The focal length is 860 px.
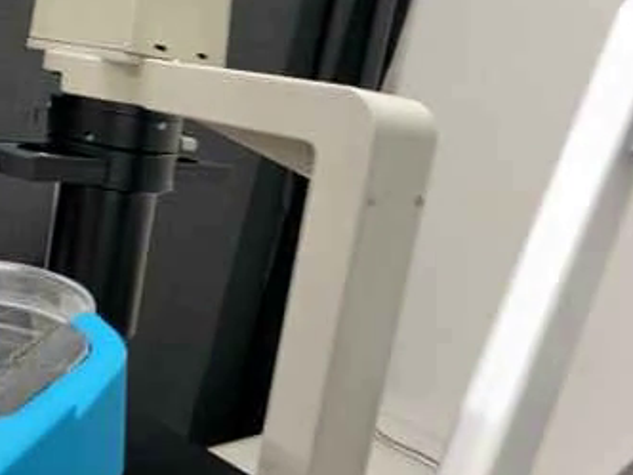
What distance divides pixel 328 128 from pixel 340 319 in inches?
2.52

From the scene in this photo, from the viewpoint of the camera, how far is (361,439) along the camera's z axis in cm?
32.5

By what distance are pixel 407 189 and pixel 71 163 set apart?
0.135m

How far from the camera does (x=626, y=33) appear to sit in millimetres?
336

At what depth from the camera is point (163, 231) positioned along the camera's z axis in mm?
1000

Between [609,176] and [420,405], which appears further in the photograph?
[420,405]

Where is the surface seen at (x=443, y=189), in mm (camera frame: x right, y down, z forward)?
(159, -60, 1116)

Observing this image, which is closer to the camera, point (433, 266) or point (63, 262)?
point (63, 262)

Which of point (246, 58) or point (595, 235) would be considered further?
point (246, 58)

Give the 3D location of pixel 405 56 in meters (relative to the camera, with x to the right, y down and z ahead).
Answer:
(0.115, -0.237, 1.151)

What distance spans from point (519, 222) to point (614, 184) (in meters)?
0.739

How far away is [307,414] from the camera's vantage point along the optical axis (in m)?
0.301

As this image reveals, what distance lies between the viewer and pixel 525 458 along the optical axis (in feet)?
1.122

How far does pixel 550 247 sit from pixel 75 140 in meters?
0.193

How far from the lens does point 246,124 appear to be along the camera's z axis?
30.7cm

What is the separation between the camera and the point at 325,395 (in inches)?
11.74

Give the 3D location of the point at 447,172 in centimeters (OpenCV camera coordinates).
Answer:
(16.3, -8.2, 111.2)

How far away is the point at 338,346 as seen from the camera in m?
0.296

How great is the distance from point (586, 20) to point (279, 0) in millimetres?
352

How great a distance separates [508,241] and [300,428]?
31.64 inches

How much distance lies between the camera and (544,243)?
1.101ft
